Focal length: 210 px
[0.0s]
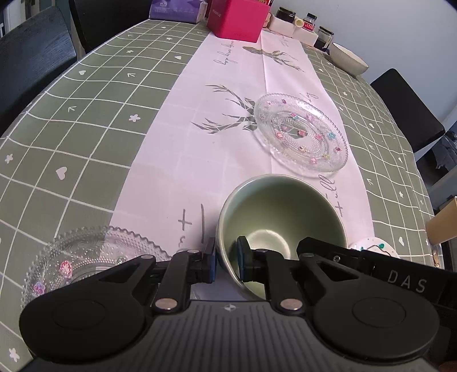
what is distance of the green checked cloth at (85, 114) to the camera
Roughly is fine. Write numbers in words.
Twenty-one centimetres.
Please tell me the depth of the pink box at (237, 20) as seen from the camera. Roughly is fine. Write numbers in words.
Thirty-nine centimetres.
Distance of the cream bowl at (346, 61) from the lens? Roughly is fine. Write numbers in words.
Fifty-one centimetres.
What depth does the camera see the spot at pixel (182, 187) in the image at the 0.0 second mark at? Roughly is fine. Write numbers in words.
Nineteen centimetres.
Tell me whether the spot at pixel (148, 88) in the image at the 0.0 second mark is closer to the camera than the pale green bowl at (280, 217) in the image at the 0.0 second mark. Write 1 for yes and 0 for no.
0
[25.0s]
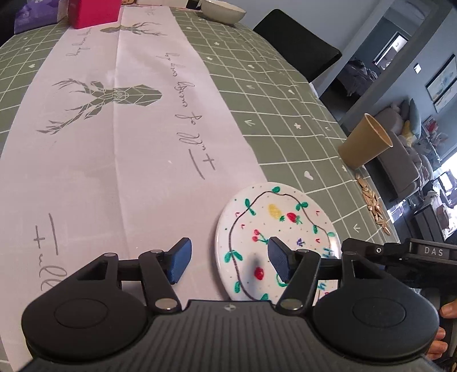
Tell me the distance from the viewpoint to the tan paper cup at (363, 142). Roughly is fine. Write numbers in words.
Twenty-nine centimetres.
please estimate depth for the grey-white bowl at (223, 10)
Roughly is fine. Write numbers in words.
Forty-seven centimetres.
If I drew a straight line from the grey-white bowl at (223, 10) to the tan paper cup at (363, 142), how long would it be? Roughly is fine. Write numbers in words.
Fifty-five centimetres.
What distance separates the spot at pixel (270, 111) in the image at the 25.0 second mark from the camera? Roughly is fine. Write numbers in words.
Thirty-two centimetres.
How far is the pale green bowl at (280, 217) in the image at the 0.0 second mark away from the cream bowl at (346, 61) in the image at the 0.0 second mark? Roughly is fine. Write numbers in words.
Sixty-four centimetres.
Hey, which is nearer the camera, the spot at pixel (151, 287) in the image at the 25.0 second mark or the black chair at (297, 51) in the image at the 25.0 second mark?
The spot at pixel (151, 287) in the image at the 25.0 second mark.
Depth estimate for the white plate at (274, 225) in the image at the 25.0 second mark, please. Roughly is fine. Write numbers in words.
Twenty centimetres.
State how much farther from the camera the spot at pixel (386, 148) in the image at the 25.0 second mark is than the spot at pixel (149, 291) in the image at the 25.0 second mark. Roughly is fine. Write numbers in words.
Twenty-one centimetres.
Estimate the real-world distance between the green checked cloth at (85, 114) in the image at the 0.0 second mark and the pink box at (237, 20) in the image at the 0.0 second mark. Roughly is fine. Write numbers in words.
Forty-one centimetres.
